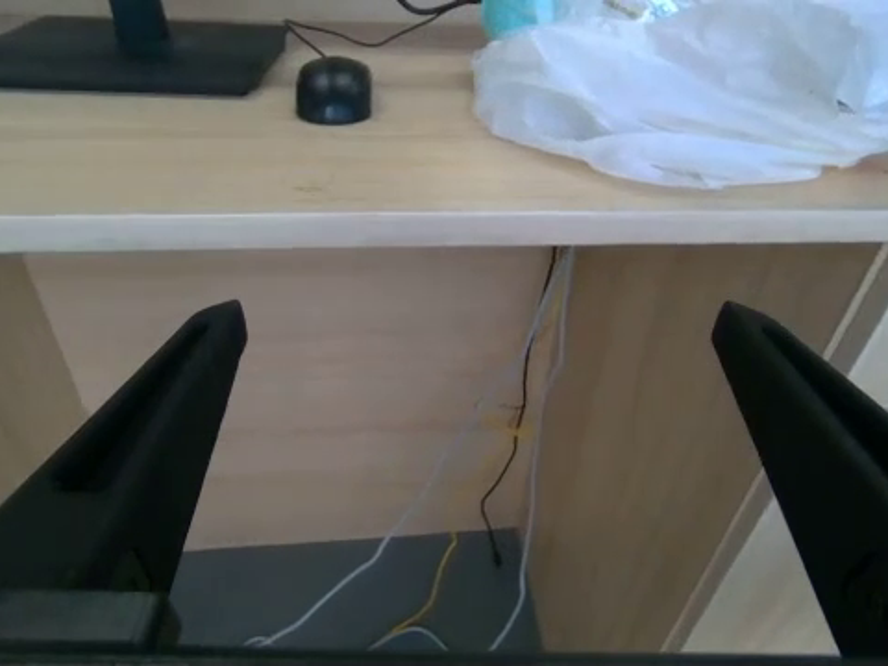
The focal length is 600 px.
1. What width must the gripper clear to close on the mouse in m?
around 0.049 m
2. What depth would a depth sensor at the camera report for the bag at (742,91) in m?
around 0.307 m
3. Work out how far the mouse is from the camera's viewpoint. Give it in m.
around 0.392 m
